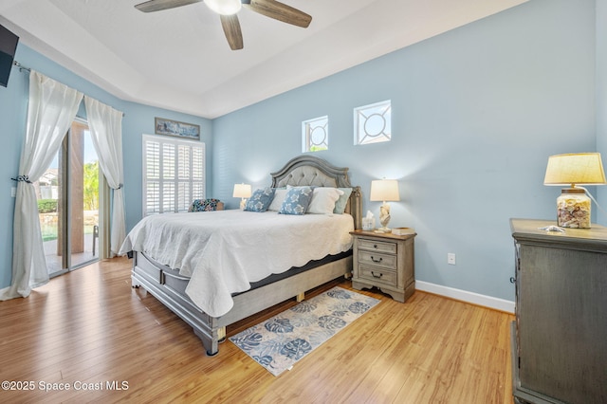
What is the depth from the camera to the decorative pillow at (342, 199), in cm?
333.1
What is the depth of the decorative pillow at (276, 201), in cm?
375.2
